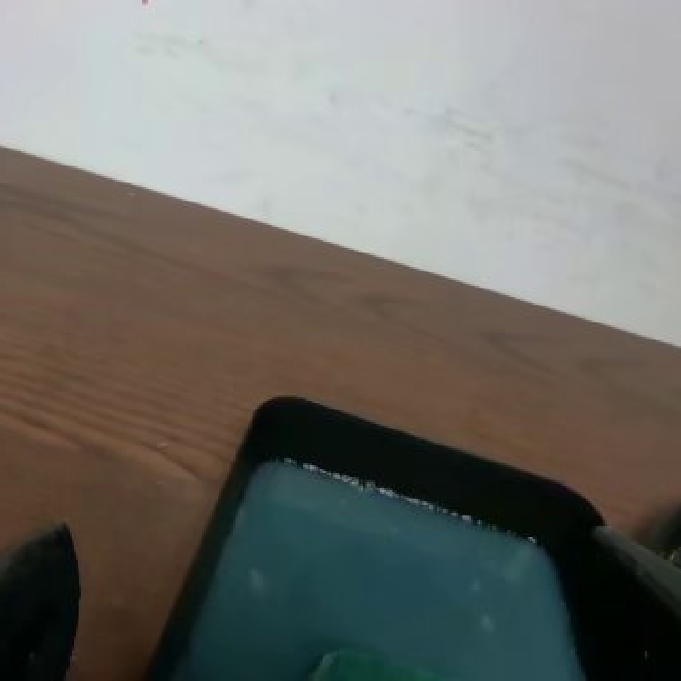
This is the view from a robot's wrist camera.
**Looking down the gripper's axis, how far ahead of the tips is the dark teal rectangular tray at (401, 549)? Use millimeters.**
157

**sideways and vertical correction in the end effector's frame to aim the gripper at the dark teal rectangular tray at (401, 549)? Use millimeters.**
right by 36 and down by 153

